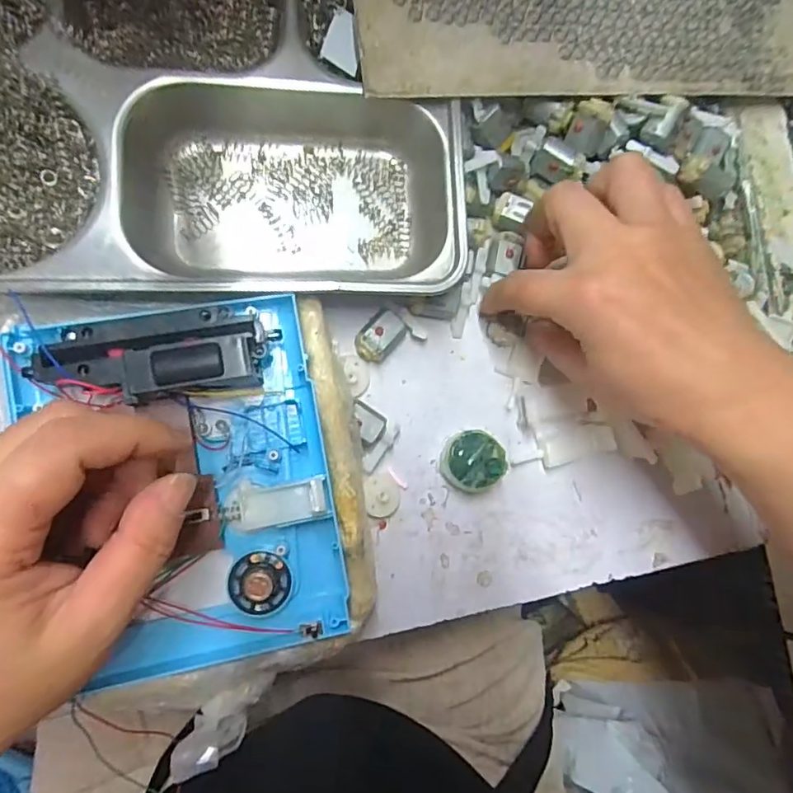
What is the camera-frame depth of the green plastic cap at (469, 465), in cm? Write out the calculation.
Edges: (439, 462), (508, 462)
Real size parallel to the image plane ≈ 3.9 cm
Size in pixels = 508 - 439 = 69 px
Focal length ≈ 540 px
Distance from the camera = focal length * real size / size in pixels = 540 * 3.9 / 69 = 30.5 cm
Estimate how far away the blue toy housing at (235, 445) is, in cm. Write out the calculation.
Edges: (143, 312), (218, 664)
Real size parallel to the image plane ≈ 16.0 cm
Size in pixels = sqrt((218 - 143)^2 + (664 - 312)^2) = 360 px
Distance from the camera = focal length * real size / size in pixels = 540 * 16.0 / 360 = 24.0 cm
